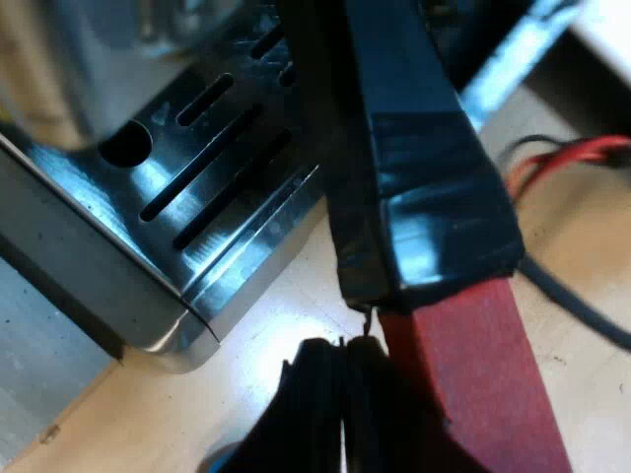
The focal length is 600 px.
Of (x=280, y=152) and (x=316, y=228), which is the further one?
(x=316, y=228)

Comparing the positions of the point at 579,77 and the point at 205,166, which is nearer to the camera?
the point at 205,166

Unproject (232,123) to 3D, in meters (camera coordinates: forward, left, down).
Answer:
(0.237, 0.036, -0.051)

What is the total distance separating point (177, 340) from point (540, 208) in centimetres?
21.6

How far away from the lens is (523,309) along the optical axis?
0.319m

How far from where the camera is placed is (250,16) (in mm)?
248

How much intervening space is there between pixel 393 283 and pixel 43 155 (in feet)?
0.577

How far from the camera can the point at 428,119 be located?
3.45 inches

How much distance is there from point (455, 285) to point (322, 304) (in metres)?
0.206

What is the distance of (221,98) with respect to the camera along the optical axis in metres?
0.238

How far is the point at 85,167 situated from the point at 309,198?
85 mm

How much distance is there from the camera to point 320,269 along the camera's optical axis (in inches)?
11.57

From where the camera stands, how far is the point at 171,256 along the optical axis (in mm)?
220

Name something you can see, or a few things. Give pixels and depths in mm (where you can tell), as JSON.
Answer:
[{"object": "coffee machine", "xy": [197, 168], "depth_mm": 230}, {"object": "light wooden table", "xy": [276, 325], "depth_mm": 283}, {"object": "black cable", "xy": [575, 304]}]

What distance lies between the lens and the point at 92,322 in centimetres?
22.0

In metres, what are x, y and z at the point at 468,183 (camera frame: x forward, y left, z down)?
(0.089, -0.022, -0.010)

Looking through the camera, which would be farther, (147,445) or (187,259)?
(147,445)

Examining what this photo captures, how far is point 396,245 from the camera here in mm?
84
